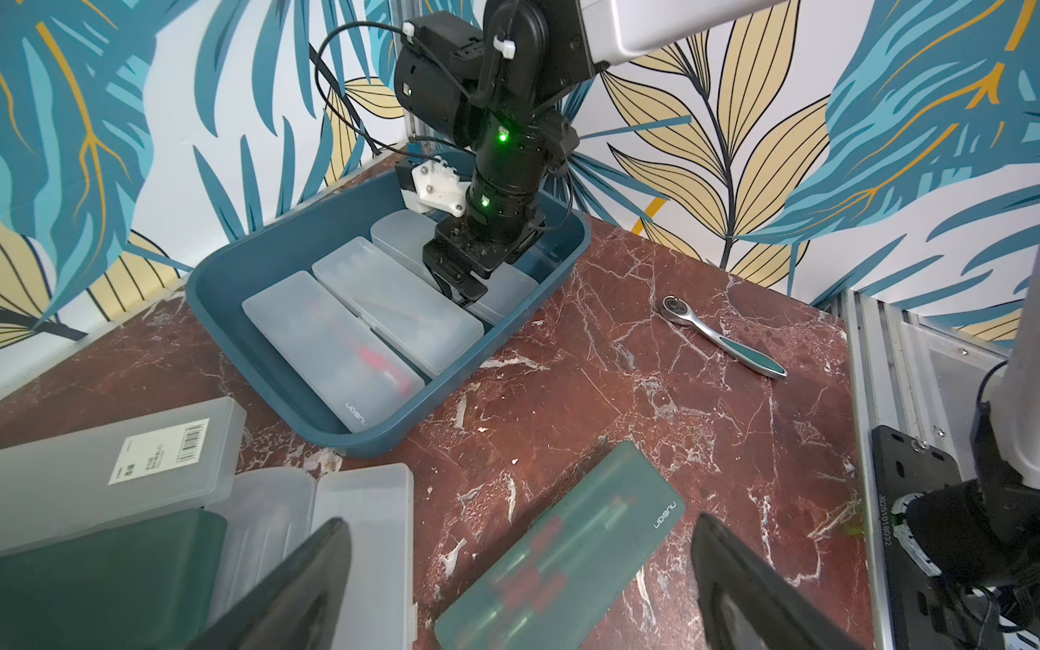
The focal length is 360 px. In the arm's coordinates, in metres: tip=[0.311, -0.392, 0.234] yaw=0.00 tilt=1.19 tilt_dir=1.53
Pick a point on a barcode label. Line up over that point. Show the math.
Barcode label: at (153, 452)
Where the gripper would land: (487, 610)
Gap right in the image ≈ -0.247 m
Gap up in the image ≈ 0.083 m
Image right, in the arm's axes = (cos(yaw), sin(yaw)) = (cos(0.00), sin(0.00)) = (1.000, 0.000)
Image up, in the arm's axes = (-sin(yaw), cos(yaw)) = (0.000, 1.000)
Move = gap right × image right + gap up × image up = -0.247 × (1.000, 0.000) + 0.083 × (0.000, 1.000) = (-0.247, 0.083) m
Goal = tip + move = (0.311, -0.392) + (-0.247, 0.083) = (0.064, -0.309) m
Length of the move = √((-0.247)² + 0.083²) = 0.261 m
Lined up before the move (within 0.02 m)? 0.261 ≥ 0.02, so no
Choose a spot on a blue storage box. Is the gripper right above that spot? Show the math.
Blue storage box: at (279, 251)
Where the gripper would land: (487, 610)
Gap right in the image ≈ -0.234 m
Gap up in the image ≈ 0.278 m
Image right, in the arm's axes = (cos(yaw), sin(yaw)) = (cos(0.00), sin(0.00)) = (1.000, 0.000)
Image up, in the arm's axes = (-sin(yaw), cos(yaw)) = (0.000, 1.000)
Move = gap right × image right + gap up × image up = -0.234 × (1.000, 0.000) + 0.278 × (0.000, 1.000) = (-0.234, 0.278) m
Goal = tip + move = (0.311, -0.392) + (-0.234, 0.278) = (0.077, -0.114) m
Length of the move = √((-0.234)² + 0.278²) = 0.363 m
Lined up (within 0.02 m)? 0.363 ≥ 0.02, so no
